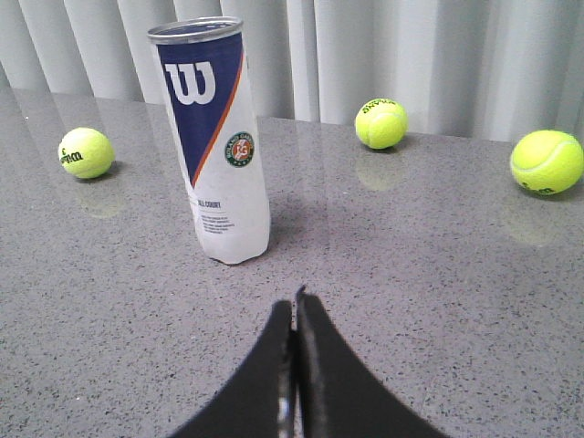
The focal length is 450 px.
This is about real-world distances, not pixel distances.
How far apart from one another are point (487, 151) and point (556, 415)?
379 millimetres

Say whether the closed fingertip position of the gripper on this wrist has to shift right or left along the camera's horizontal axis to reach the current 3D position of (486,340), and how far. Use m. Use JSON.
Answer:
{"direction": "right", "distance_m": 0.139}

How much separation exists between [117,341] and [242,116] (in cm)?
20.2

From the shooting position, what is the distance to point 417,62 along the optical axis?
0.617 meters

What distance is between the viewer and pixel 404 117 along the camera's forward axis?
592 mm

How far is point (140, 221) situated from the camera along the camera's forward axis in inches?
20.10

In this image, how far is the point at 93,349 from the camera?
1.153 ft

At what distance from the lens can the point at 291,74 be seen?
0.732 m

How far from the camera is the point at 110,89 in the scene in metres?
0.966

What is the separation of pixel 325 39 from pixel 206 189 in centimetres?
38.2

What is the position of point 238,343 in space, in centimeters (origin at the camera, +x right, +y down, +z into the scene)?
(-3.8, 10.3, 34.3)

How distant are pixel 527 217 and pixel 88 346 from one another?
41.7 cm

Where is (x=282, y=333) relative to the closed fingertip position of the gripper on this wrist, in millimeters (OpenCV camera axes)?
(-4, -6, -23)

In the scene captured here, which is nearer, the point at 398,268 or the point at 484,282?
the point at 484,282

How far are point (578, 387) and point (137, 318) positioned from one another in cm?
32.4

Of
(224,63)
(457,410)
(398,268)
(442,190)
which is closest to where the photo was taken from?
(457,410)

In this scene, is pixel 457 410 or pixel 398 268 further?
pixel 398 268

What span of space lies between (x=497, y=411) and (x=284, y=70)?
586 millimetres

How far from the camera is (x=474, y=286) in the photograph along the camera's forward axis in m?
0.373

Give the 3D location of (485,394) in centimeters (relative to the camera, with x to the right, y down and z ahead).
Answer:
(12.6, 11.9, 29.0)

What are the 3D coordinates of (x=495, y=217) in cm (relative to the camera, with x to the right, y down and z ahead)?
(20.8, 0.9, 45.5)

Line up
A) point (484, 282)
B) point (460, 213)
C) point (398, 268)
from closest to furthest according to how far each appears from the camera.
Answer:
point (484, 282) < point (398, 268) < point (460, 213)

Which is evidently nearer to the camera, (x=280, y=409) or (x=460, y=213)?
(x=280, y=409)

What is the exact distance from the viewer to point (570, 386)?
0.289 meters

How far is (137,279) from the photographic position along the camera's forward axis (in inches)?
16.58

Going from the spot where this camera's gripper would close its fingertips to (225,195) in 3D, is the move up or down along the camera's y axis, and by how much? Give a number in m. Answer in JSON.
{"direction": "up", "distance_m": 0.043}

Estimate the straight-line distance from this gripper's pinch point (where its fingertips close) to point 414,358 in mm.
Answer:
231
